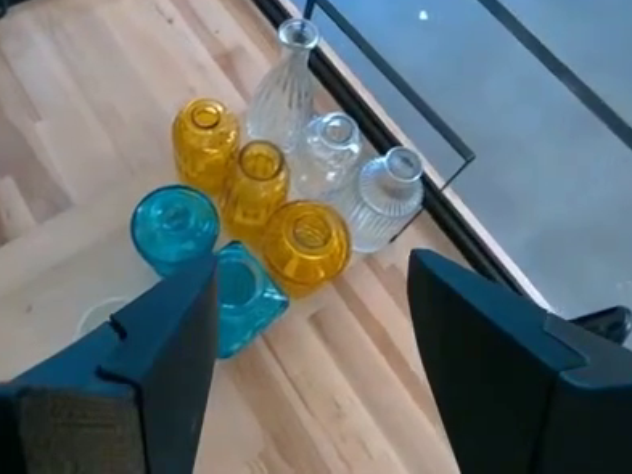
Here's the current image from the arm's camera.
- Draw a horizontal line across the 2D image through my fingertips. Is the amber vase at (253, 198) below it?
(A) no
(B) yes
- (A)
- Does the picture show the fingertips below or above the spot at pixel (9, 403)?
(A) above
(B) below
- (A)
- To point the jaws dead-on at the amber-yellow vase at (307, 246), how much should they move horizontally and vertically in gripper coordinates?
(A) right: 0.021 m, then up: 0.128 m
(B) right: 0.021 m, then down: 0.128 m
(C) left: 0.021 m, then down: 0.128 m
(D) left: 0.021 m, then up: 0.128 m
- (B)
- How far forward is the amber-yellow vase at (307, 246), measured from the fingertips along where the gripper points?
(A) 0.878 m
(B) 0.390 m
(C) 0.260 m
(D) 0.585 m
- (C)
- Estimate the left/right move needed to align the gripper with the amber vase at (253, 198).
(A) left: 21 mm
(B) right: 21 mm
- (A)
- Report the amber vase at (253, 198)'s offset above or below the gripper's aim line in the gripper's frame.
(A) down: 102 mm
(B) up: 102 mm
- (A)
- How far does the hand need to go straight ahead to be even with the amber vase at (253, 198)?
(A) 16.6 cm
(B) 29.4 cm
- (B)
